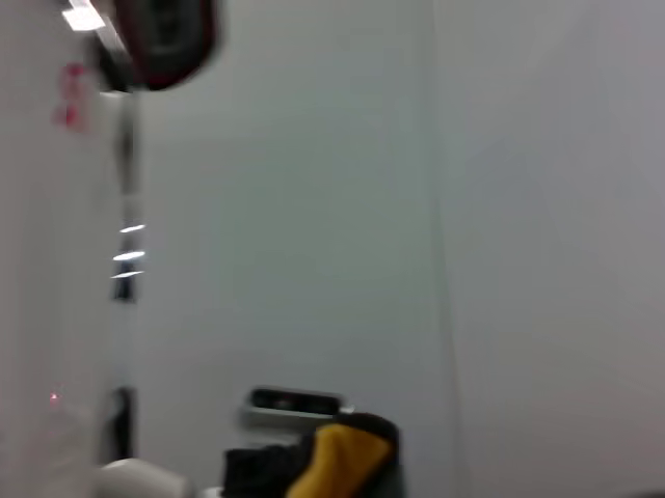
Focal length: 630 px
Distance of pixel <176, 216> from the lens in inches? around 31.4 inches
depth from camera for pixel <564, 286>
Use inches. around 32.9 inches
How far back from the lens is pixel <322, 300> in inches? around 31.6 inches
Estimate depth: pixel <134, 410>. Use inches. around 30.5 inches
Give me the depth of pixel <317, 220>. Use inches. around 32.1 inches
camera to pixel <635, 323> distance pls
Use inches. around 33.0 inches
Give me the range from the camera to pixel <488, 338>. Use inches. around 32.2 inches
